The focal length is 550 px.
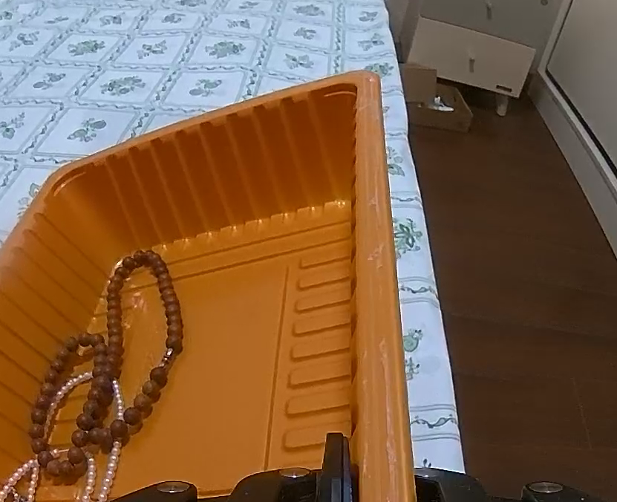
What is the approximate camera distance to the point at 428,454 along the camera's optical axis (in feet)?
0.821

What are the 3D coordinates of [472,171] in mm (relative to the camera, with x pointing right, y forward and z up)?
(447, 1477, 224)

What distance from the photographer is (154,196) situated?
0.318 metres

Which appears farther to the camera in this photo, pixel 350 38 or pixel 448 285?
pixel 448 285

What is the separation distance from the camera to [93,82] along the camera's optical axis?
0.518m

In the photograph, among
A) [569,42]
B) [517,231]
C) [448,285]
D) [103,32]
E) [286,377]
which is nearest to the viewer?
[286,377]

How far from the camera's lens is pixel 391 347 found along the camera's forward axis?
0.120 m

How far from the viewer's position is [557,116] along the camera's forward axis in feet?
5.640

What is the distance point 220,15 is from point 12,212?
0.438 m

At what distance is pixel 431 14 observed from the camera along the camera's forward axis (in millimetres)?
1569

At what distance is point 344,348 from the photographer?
0.221 meters

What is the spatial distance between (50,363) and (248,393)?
0.377ft

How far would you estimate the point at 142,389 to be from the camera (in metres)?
0.236

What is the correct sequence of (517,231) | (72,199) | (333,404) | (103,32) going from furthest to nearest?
(517,231), (103,32), (72,199), (333,404)

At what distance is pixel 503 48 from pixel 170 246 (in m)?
1.595

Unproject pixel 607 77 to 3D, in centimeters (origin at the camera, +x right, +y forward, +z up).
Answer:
(88.5, 145.2, 55.2)

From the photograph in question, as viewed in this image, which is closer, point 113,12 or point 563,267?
point 113,12

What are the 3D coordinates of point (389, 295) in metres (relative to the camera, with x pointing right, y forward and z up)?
(0.020, 0.134, -0.011)

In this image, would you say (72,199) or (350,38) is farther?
(350,38)

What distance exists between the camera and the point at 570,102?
1.685 m

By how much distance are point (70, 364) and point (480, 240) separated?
44.19 inches

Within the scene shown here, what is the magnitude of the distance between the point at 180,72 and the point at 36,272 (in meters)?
0.338

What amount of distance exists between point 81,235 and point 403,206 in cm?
23.0
